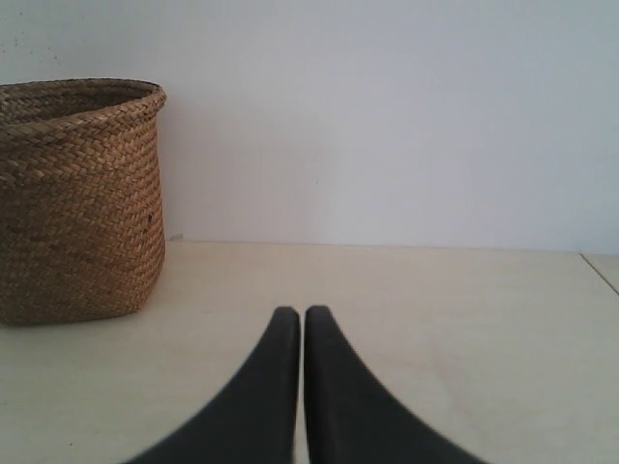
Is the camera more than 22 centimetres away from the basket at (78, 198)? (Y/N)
Y
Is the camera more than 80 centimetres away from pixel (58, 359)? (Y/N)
N
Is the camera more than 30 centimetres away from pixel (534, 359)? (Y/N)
Y
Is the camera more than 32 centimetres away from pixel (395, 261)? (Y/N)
Y
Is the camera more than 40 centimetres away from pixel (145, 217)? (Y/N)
Y
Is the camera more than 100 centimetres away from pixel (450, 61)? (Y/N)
N
